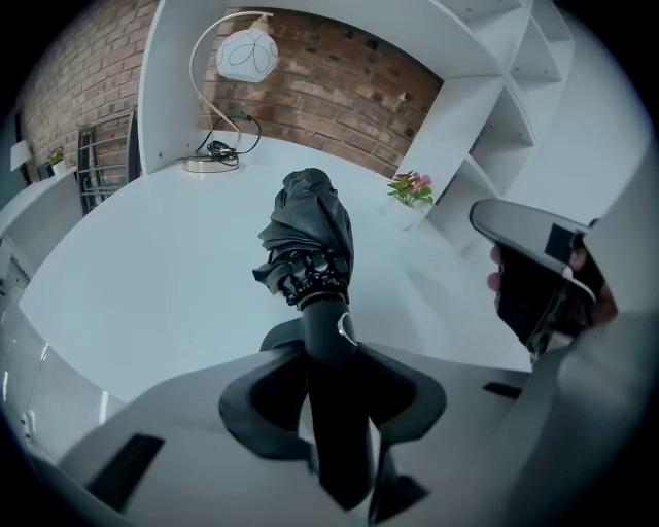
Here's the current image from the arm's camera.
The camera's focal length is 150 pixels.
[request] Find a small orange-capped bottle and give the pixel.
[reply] I can't see the small orange-capped bottle here.
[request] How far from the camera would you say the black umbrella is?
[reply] 4.3 in
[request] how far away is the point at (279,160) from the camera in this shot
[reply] 17.0 in
